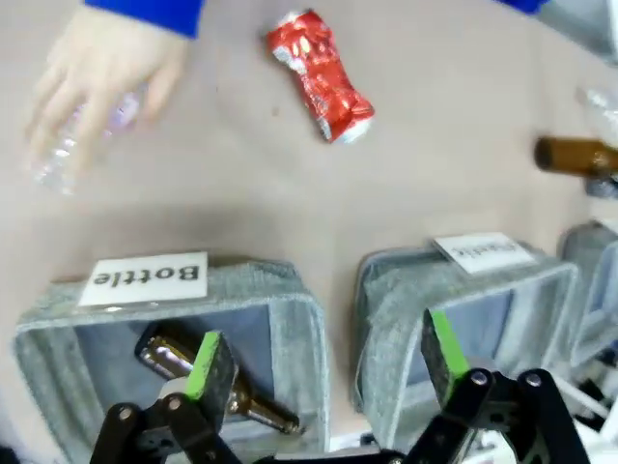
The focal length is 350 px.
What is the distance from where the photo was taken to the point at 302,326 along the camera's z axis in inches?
13.93

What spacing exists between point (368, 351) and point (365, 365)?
0.023 metres

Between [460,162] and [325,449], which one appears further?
[460,162]

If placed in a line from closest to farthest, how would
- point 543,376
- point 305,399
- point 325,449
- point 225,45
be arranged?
1. point 543,376
2. point 225,45
3. point 325,449
4. point 305,399

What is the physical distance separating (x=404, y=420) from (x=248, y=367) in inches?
8.50

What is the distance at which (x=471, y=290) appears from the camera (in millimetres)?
302

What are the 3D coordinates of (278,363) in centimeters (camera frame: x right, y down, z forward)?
(-3.4, 13.8, 36.6)

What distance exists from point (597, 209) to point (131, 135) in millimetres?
733

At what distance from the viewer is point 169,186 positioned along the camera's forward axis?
304 millimetres

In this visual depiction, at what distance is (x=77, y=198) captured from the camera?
0.280 metres

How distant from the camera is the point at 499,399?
8.6 cm

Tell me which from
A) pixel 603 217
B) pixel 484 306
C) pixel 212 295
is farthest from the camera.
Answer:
pixel 603 217

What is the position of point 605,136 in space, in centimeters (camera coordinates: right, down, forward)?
(55.7, -18.9, 46.8)

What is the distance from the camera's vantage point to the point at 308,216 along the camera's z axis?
13.69 inches

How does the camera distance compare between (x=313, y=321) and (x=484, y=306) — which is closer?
(x=313, y=321)

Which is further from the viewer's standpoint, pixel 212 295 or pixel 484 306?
pixel 484 306

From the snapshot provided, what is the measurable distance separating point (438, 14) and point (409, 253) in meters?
0.289

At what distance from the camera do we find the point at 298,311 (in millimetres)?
349

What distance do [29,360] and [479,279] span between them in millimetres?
435

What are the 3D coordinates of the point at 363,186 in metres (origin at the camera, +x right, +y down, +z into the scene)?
(0.056, -0.053, 0.357)

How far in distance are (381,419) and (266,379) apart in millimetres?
134

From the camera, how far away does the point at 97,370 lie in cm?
31.0

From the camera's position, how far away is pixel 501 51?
0.368 m
